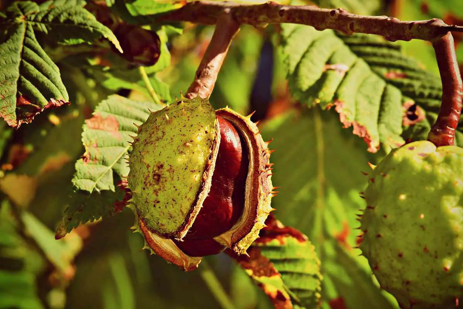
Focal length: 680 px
Prompt: How much distance separates the camera from the green spiny shell @ 173,165?
(A) 0.103 meters (B) 0.212 meters (C) 0.024 meters (D) 0.050 meters
Response: B

Prompt: Tell me how long the green spiny shell @ 173,165 is, end to end.
(A) 0.004 meters (B) 0.043 meters (C) 0.009 meters (D) 0.020 meters
Response: B

Prompt: For this photo, is the background leaf @ 358,81 or the sunlit leaf @ 103,160 closer to the camera?
(A) the sunlit leaf (B) the background leaf
Response: A

